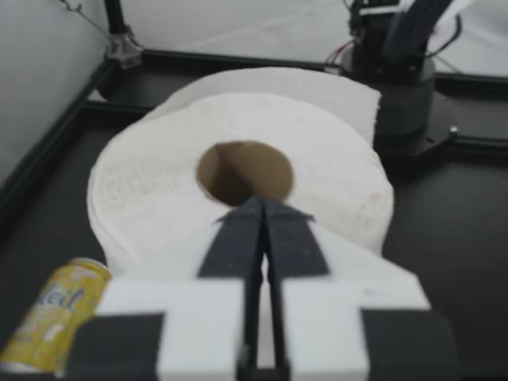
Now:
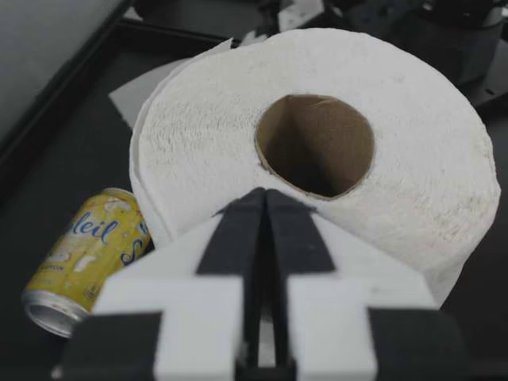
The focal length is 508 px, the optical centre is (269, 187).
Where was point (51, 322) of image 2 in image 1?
out of view
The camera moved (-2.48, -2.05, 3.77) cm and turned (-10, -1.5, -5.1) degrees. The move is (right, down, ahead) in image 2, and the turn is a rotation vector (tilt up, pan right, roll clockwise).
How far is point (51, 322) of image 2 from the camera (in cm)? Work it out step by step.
Match in image 1: out of view, so can't triangulate
Depth by eye: about 27.3 cm
